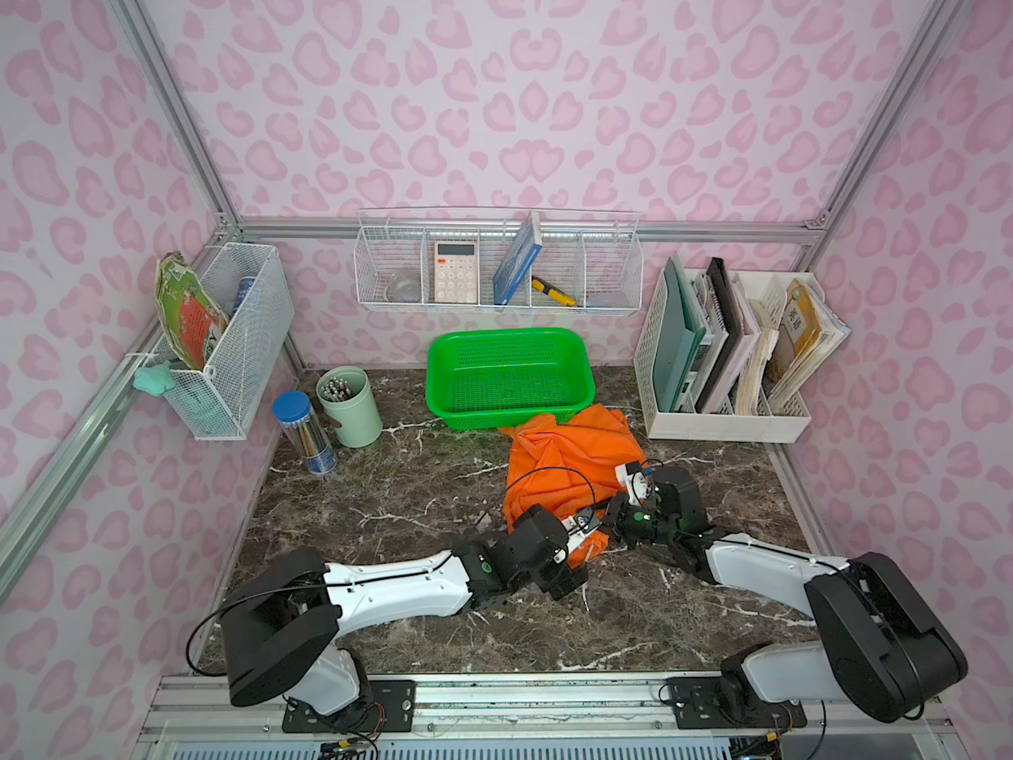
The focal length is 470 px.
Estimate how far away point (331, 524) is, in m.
0.954
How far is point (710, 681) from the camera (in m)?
0.773
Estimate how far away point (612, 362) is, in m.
1.258
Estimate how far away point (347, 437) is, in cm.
108.2
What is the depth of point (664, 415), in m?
1.023
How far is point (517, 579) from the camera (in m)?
0.620
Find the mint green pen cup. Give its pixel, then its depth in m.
(345, 392), 0.950 m
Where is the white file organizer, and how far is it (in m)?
(697, 370), 1.009 m
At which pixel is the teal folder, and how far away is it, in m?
(679, 341), 0.888 m
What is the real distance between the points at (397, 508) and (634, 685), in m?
0.538
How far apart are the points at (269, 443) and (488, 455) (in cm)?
53.7
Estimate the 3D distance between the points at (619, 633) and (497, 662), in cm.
21.6
